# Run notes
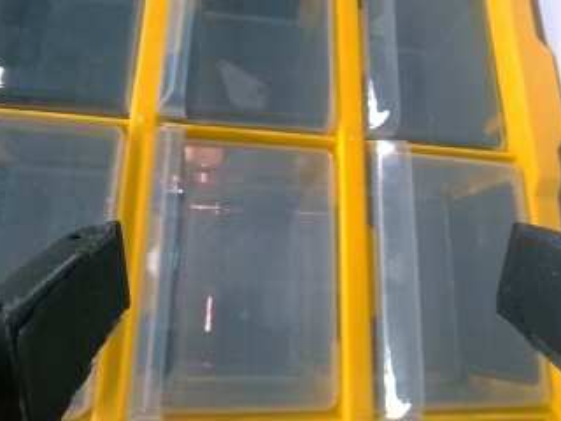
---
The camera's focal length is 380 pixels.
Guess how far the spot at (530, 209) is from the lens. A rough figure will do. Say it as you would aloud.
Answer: One hundred eighty-six millimetres
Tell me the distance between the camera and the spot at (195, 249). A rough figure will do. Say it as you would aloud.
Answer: One hundred sixty-one millimetres
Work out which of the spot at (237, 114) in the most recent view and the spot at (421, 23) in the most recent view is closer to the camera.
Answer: The spot at (237, 114) in the most recent view
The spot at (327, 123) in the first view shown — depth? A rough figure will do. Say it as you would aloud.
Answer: One hundred eighty-three millimetres
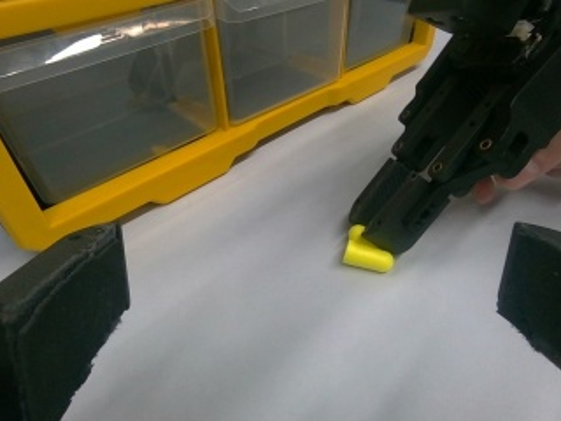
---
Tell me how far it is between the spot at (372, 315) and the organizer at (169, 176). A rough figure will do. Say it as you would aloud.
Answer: One hundred thirty-eight millimetres
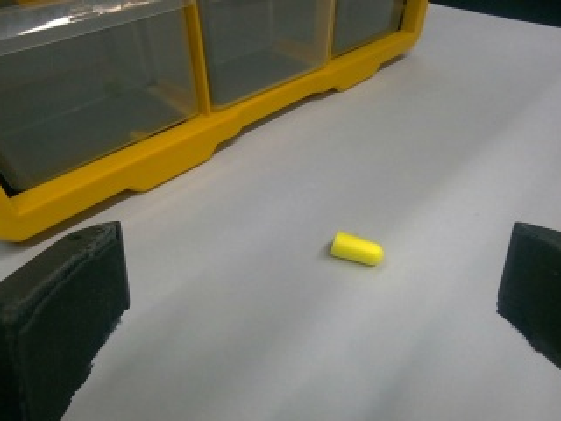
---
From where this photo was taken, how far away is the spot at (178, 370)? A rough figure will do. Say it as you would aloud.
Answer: One hundred fifty-one millimetres
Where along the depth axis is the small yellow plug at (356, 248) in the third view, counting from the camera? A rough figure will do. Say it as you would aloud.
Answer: One hundred eighty-six millimetres
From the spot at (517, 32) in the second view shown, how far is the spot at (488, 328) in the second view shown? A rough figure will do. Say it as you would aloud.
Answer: One hundred thirty-one millimetres
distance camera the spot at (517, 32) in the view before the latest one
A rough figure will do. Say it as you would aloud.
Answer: One hundred sixty-four millimetres
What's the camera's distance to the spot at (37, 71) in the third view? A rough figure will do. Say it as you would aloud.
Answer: One hundred sixty-six millimetres
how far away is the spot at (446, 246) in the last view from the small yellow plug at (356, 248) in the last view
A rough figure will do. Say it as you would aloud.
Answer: Fifty-two millimetres
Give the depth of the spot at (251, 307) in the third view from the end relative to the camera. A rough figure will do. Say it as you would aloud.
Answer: One hundred sixty millimetres
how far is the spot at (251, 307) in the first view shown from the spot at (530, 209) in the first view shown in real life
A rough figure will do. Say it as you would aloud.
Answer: One hundred forty-three millimetres
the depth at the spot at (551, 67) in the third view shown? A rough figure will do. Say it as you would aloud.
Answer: Three hundred sixty-seven millimetres
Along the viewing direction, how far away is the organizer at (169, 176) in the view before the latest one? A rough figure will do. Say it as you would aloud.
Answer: Two hundred twenty-seven millimetres
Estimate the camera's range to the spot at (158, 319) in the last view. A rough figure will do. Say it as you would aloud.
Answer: One hundred sixty-eight millimetres
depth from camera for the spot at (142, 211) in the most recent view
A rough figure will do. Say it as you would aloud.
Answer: Two hundred eighteen millimetres
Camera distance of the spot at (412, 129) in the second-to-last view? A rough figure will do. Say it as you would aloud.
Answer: Two hundred seven millimetres
